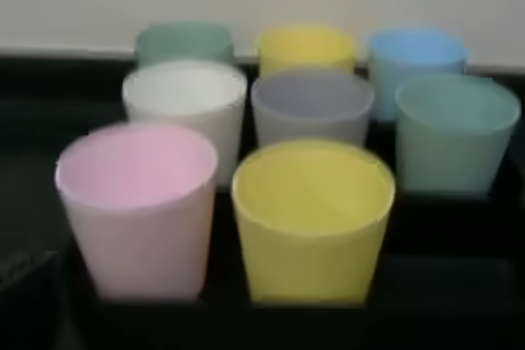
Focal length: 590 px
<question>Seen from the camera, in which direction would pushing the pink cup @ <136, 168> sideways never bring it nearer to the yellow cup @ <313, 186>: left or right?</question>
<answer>left</answer>
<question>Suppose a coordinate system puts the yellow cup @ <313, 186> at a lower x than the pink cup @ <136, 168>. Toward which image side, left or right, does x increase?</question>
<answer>left</answer>
